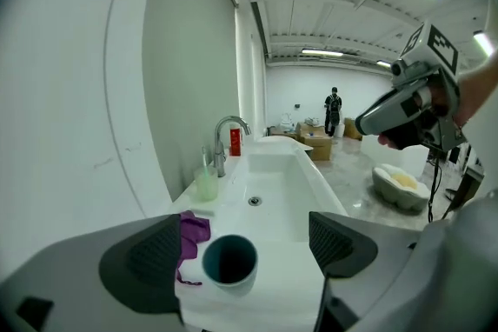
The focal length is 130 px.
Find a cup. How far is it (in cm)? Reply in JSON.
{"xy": [206, 178], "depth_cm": 40.6}
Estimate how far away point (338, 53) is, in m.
2.80
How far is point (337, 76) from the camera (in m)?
3.88
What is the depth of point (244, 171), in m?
0.75
